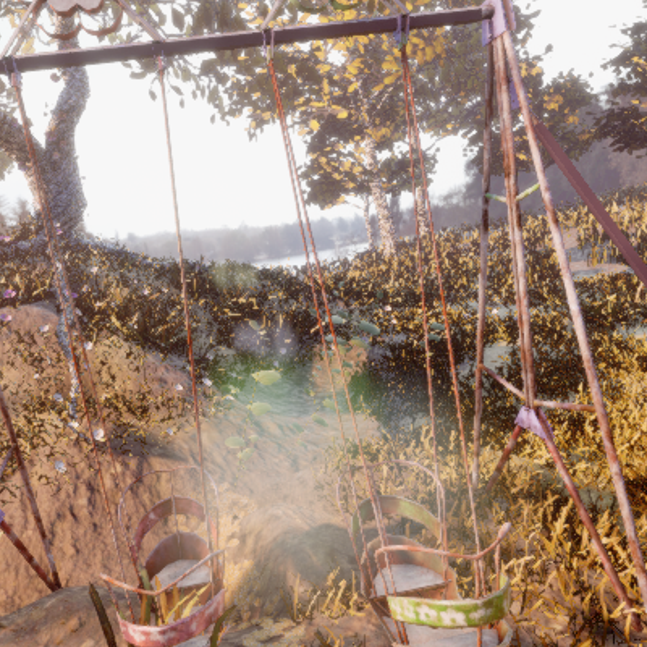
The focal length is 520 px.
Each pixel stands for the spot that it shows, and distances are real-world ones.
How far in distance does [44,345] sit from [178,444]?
186 inches

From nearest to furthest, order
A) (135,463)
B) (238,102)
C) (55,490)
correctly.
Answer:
(55,490) → (135,463) → (238,102)

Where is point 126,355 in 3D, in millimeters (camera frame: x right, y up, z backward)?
(-4687, -738, -11715)

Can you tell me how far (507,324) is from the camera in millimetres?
17066

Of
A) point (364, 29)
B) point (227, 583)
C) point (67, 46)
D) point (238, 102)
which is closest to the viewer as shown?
point (364, 29)

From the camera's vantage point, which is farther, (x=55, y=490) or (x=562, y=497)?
(x=55, y=490)

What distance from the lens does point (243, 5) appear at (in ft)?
104

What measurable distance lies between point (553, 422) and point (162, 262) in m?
13.6

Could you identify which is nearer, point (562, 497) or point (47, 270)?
point (562, 497)

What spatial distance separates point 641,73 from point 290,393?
26074mm

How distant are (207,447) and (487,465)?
519 cm

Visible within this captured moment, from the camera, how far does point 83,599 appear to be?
6287 millimetres

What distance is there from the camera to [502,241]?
36.4 m

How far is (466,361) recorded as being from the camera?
602 inches

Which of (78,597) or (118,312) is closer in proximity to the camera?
(78,597)

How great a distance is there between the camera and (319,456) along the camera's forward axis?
11.1 m

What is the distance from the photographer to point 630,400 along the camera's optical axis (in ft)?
36.9

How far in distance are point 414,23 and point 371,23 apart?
18.3 inches

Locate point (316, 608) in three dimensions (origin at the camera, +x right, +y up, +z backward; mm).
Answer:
(-141, -3386, -6365)

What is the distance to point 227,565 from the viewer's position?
7936mm

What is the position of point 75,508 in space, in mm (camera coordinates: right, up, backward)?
(-4338, -3212, -8574)

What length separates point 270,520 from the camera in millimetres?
7835

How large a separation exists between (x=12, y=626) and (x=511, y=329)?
14.6m
